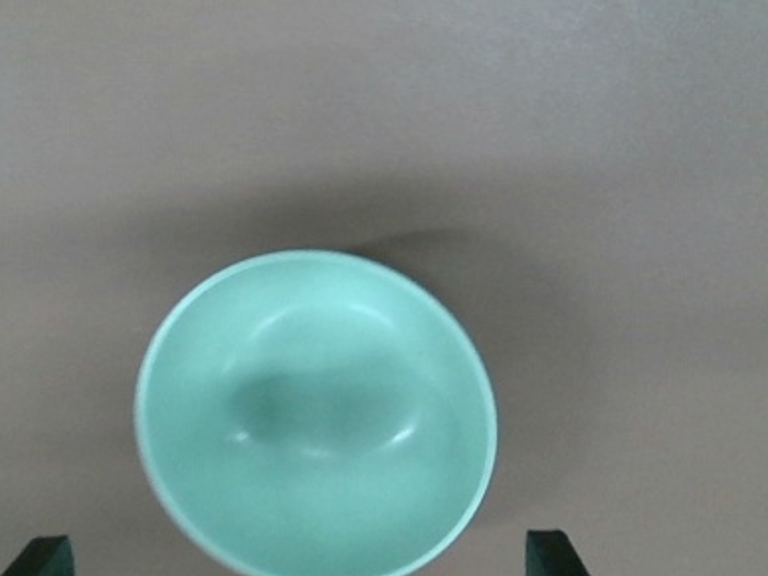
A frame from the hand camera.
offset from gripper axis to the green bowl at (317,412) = 0.1 inches to the left, 0.8 inches down
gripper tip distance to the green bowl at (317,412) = 6.4 inches
